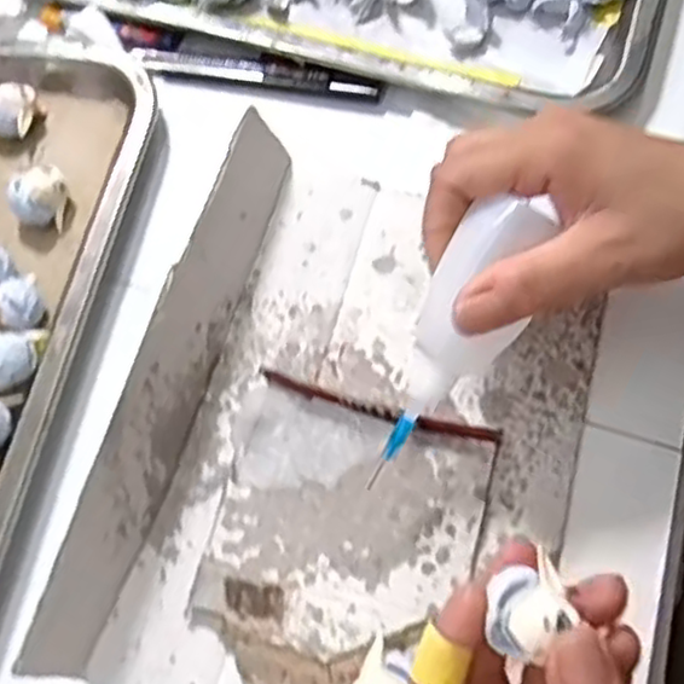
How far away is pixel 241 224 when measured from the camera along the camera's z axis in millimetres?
353

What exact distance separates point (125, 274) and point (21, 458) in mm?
91

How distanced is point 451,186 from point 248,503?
14.7cm

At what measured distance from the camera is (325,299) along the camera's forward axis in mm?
366

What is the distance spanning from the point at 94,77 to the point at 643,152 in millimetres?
268

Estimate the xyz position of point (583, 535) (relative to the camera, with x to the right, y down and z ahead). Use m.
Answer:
(0.096, 0.076, 0.343)

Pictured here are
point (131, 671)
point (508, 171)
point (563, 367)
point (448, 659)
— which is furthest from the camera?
point (563, 367)

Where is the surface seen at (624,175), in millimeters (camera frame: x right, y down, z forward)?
(96, -57, 278)

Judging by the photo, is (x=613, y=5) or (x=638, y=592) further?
(x=613, y=5)

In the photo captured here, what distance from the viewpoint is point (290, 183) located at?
38.3 centimetres

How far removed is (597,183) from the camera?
0.279m

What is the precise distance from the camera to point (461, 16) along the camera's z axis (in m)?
0.406

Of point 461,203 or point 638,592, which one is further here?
point 638,592

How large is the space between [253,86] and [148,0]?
0.075 m

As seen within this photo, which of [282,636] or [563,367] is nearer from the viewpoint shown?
[282,636]

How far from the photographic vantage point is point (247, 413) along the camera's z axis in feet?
1.134

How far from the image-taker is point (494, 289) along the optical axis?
0.282 m

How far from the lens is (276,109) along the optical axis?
39.8 centimetres

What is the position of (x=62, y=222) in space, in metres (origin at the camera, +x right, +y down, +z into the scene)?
(-0.132, -0.056, 0.383)

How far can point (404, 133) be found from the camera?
0.394m

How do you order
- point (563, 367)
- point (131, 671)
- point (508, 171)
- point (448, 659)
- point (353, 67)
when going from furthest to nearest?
point (353, 67)
point (563, 367)
point (131, 671)
point (508, 171)
point (448, 659)

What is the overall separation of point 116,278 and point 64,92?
112 millimetres

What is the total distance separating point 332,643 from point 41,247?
215mm
